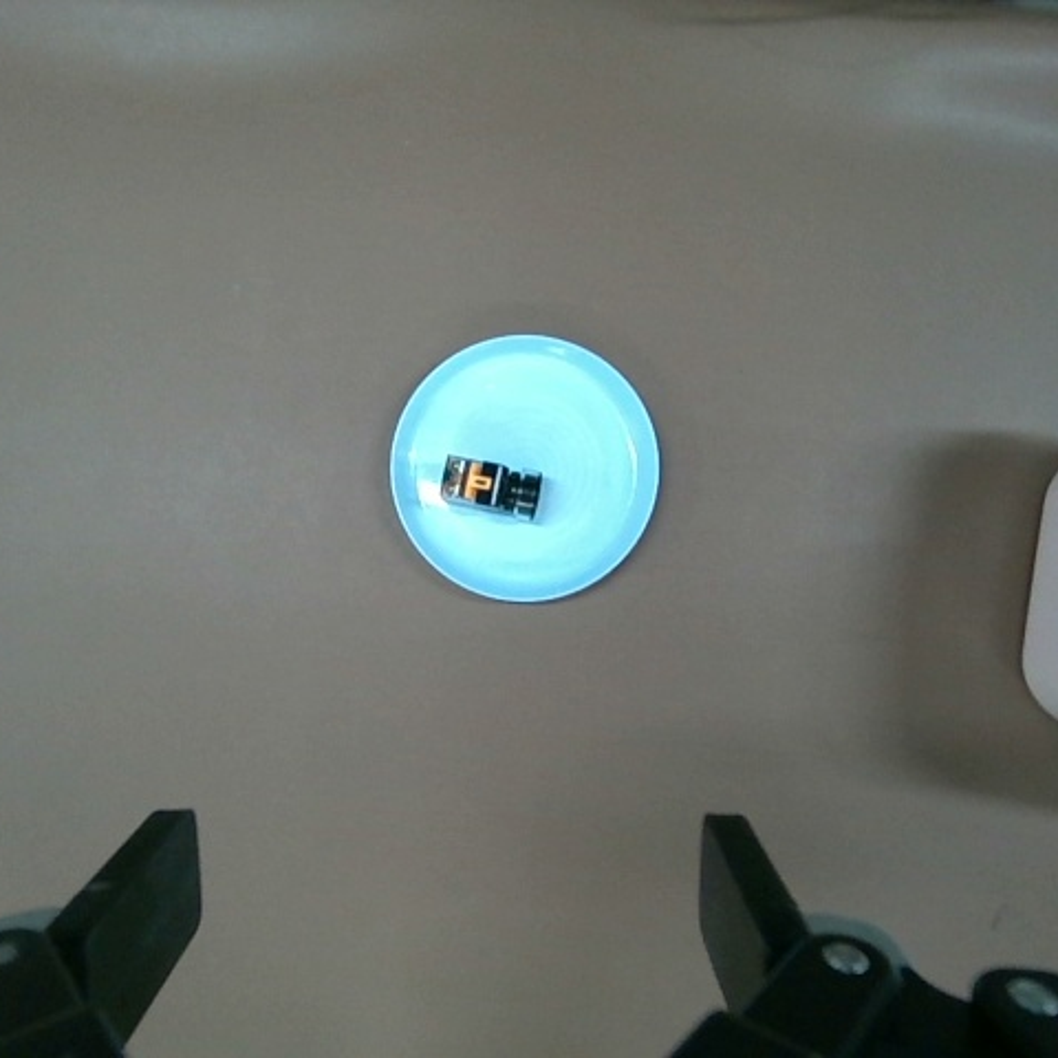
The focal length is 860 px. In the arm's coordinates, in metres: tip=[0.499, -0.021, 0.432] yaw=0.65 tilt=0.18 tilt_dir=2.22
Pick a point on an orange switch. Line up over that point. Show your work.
Orange switch: pixel (497, 486)
Going straight down, the gripper lands at: (491, 684)
Offset right in the image ≈ 0.006 m
Offset up in the image ≈ 0.134 m
Image right, in the arm's axes = (cos(yaw), sin(yaw)) = (cos(0.65), sin(0.65)) = (0.796, 0.605)
Image up, in the arm's axes = (-sin(yaw), cos(yaw)) = (-0.605, 0.796)
Move = offset right · image right + offset up · image up = 0.006 · (0.796, 0.605) + 0.134 · (-0.605, 0.796) = (-0.076, 0.110) m
Goal = tip + move = (0.499, -0.021) + (-0.076, 0.110) = (0.423, 0.089) m
Distance to move = √((-0.076)² + 0.110²) = 0.134 m
Already lined up (within 0.02 m)? 0.134 ≥ 0.02, so no
